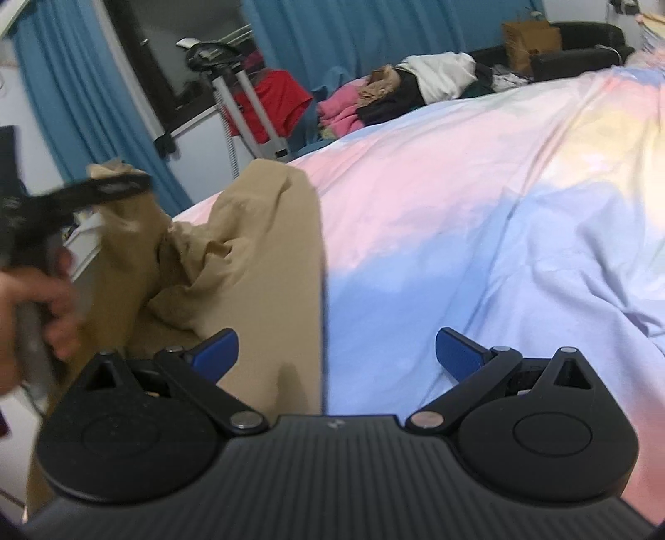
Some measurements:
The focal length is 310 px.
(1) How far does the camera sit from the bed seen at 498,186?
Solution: 26.6 cm.
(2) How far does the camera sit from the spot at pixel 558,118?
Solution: 32.2 cm.
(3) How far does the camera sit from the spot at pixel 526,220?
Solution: 21.7 cm.
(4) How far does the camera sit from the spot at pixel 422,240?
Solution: 25.3 cm.
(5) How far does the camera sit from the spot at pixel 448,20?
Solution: 114.2 cm.
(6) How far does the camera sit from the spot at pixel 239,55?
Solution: 95.8 cm.
